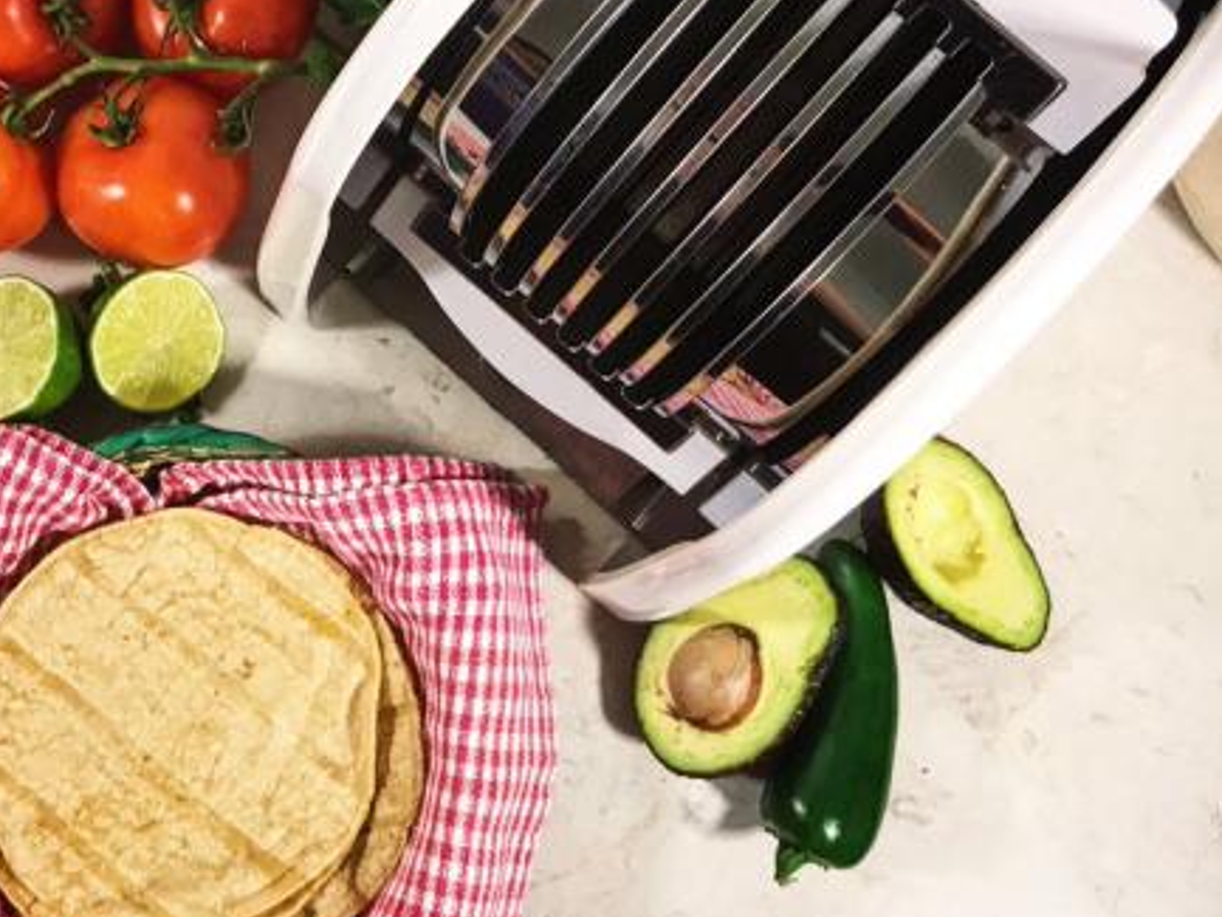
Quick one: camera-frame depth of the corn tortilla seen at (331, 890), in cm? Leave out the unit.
78.6
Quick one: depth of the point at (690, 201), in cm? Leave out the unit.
67.8
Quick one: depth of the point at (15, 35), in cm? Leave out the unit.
80.9
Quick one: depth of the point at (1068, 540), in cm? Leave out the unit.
85.5
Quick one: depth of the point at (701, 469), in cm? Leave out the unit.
75.1
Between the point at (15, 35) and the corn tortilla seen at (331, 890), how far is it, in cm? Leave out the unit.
32.3
